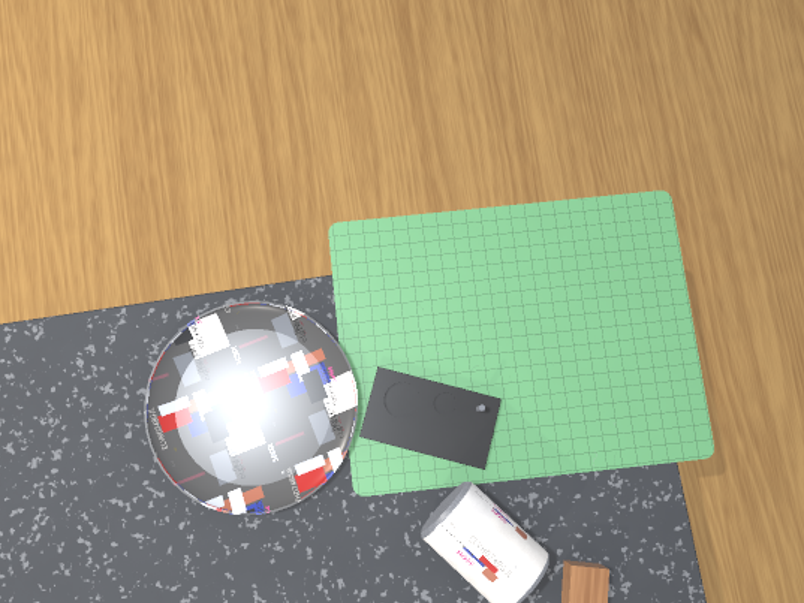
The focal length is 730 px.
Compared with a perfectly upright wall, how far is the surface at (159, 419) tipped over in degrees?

67

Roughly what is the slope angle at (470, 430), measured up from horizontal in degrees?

0

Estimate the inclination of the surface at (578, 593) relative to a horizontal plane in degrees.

1

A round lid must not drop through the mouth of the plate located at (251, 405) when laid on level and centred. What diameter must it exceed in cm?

22

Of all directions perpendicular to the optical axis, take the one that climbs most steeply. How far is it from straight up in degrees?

79

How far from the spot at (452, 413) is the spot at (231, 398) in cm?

24

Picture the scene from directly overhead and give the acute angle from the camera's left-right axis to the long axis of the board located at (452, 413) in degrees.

14

